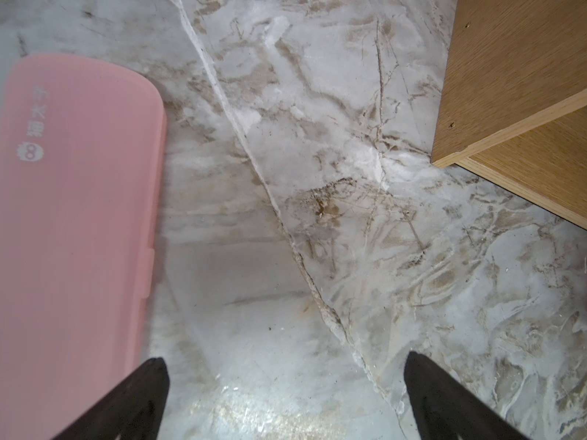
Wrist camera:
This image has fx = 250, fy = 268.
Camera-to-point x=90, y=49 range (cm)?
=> 15.2 centimetres
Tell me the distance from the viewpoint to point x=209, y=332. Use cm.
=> 14.9 centimetres
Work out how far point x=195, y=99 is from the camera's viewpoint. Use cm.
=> 16.7 centimetres
